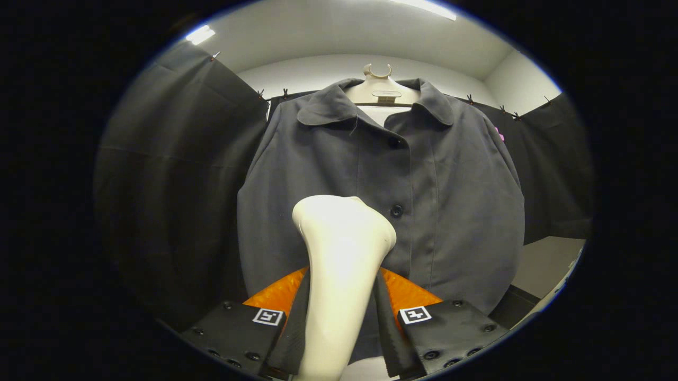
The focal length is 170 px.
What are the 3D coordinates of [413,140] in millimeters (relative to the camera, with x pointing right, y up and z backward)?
(99, 93, -221)

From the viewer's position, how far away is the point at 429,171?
0.212 metres

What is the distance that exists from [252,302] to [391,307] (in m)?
0.079

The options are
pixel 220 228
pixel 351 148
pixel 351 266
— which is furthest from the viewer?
pixel 220 228

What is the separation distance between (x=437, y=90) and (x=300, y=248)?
1.244 feet

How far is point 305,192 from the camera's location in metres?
0.224

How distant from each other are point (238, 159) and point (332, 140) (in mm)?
831

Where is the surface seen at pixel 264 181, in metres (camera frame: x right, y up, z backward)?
(-0.109, 0.025, -0.220)

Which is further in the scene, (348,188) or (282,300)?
(348,188)

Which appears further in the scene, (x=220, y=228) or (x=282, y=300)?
(x=220, y=228)

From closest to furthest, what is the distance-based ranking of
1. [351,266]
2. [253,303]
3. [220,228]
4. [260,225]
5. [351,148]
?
[253,303], [351,266], [260,225], [351,148], [220,228]

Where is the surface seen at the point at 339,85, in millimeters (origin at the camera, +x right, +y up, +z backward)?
(-8, 229, -249)

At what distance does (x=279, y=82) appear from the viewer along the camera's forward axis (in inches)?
54.86

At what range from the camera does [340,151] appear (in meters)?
0.227

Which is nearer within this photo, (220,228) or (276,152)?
(276,152)

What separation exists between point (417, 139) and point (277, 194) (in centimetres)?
21.4

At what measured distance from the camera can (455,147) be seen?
0.212 meters

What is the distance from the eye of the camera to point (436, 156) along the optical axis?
21.4 centimetres

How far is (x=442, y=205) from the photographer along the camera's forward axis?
20.4cm

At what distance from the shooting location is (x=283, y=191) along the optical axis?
0.223 metres

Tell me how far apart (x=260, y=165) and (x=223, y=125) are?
77.2 centimetres

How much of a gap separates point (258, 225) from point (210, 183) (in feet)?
2.112

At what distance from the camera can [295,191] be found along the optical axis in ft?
0.734
